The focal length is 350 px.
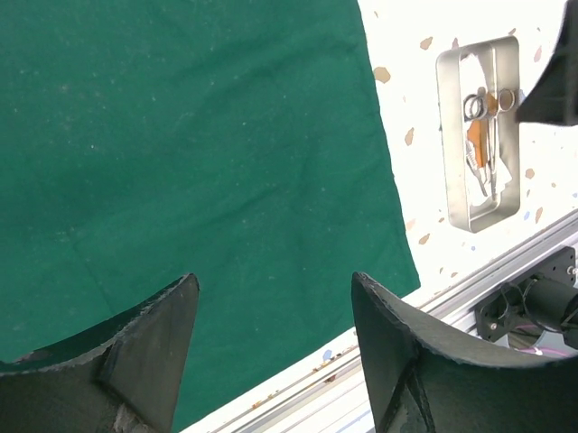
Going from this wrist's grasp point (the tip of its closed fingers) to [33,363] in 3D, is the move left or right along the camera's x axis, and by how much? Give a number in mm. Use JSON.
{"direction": "left", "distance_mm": 39}

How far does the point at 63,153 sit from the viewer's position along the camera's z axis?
0.805 feet

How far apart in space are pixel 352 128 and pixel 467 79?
15.3 cm

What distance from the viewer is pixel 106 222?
26.6cm

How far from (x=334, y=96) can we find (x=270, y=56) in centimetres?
6.8

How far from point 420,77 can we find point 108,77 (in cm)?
28.4

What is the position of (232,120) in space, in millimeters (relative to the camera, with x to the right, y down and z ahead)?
(-51, -81, 287)

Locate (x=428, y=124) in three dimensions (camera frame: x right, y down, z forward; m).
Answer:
(0.142, -0.101, 0.371)

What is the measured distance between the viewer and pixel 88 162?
252 millimetres

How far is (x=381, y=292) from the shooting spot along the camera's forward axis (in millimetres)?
119

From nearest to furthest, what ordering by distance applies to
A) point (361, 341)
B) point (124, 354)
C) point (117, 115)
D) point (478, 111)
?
point (124, 354), point (361, 341), point (117, 115), point (478, 111)

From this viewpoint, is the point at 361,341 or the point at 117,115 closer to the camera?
the point at 361,341

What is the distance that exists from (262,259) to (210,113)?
135 mm

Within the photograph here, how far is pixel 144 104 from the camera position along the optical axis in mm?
259

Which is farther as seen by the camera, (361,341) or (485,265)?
(485,265)

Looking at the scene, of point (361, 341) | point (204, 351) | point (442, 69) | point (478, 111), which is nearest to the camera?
point (361, 341)

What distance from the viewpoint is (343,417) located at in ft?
1.361

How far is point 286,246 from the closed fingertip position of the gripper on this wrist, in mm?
185

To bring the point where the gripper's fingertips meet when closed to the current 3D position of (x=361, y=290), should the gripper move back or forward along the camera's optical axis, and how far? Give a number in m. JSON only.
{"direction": "back", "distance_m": 0.018}

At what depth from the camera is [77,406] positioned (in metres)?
0.062

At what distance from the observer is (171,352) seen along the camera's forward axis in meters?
0.111

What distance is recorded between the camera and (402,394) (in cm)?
8.6

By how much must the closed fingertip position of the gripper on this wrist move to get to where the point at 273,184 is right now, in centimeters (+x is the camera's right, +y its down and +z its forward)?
(-1.1, -5.5, 16.5)

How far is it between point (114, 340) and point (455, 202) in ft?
1.337

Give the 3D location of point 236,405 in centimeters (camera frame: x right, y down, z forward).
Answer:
(-5.9, 18.7, 35.1)

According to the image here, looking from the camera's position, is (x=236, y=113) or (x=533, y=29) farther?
(x=533, y=29)

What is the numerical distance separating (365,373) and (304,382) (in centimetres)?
28.5
